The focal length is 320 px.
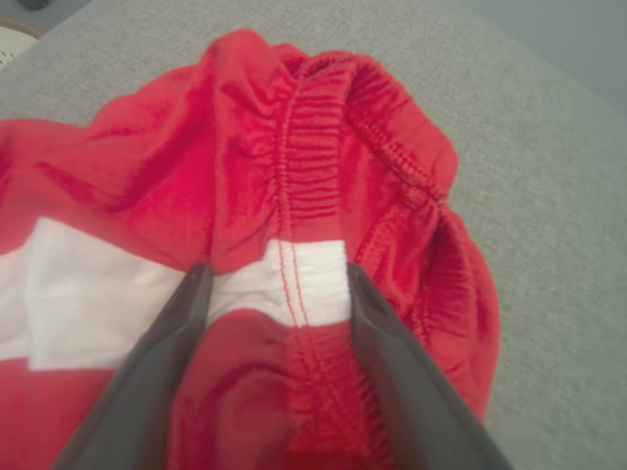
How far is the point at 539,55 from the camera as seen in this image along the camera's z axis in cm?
18.4

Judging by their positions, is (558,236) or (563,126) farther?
(563,126)

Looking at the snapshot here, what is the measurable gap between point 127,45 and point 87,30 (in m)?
0.018

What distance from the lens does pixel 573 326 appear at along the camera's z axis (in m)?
0.122

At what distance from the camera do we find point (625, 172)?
166mm

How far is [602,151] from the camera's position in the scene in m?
0.166

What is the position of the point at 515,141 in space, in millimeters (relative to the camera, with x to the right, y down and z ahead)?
(87, -40, 148)

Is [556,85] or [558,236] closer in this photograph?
[558,236]

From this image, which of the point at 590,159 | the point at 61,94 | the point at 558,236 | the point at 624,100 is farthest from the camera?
the point at 624,100

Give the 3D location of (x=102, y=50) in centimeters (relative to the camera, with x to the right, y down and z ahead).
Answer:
(-8.0, -7.1, 11.6)

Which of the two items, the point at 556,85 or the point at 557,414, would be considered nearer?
the point at 557,414

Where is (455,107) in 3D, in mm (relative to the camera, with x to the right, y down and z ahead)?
(60, -54, 144)

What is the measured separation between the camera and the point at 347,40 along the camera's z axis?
141 millimetres

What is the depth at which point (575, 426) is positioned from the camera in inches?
4.28

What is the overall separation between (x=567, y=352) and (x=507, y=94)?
11.5 cm

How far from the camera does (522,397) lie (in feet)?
0.349

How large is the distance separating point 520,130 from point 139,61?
16.2cm

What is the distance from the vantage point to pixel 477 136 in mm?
141

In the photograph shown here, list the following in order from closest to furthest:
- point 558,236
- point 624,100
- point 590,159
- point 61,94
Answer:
point 61,94 < point 558,236 < point 590,159 < point 624,100

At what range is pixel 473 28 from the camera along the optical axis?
172 mm

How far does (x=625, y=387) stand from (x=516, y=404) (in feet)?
0.169

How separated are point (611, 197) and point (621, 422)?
9.6cm

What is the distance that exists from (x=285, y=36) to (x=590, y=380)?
17.4cm
